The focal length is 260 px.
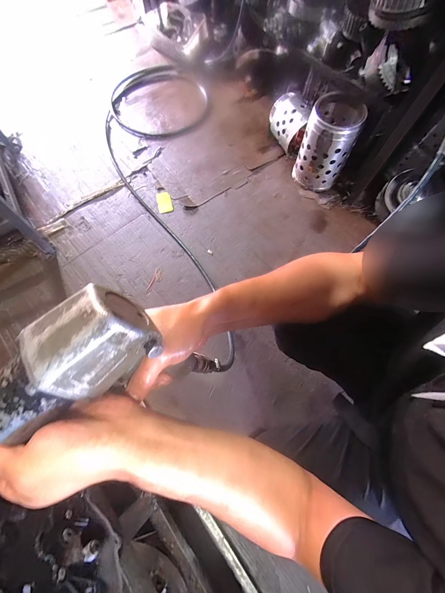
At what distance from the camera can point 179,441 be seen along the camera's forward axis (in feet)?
0.772

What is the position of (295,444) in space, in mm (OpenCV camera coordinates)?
(116, 235, 408)

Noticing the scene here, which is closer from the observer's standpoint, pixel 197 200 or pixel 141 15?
pixel 197 200

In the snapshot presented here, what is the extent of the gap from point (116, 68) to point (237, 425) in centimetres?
181.0

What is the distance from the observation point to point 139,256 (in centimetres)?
88.2

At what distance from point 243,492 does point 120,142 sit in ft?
4.052

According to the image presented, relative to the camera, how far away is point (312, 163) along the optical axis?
0.852 metres

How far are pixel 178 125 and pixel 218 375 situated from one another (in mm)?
1018

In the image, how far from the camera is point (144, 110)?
1135 millimetres

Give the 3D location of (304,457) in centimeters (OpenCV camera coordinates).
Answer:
(12.6, 24.7, 39.5)

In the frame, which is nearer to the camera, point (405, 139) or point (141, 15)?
point (405, 139)

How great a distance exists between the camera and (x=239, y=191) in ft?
3.137

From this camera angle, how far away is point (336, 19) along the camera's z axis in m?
0.667

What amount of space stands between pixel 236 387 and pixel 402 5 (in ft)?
3.193

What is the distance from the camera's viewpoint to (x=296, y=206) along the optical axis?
3.040ft

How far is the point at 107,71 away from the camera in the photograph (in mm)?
1398

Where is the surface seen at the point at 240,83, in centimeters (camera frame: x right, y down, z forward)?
(6.9, -83.9, 101.2)

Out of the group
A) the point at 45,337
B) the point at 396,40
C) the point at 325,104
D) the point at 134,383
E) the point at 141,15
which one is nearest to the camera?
the point at 45,337

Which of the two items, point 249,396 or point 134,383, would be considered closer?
point 134,383

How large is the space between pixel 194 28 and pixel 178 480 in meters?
1.724

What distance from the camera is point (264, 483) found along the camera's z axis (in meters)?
0.272

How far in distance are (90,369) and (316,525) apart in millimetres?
287

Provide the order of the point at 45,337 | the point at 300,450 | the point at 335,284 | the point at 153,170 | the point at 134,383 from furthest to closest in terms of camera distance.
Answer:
the point at 153,170 → the point at 300,450 → the point at 335,284 → the point at 134,383 → the point at 45,337
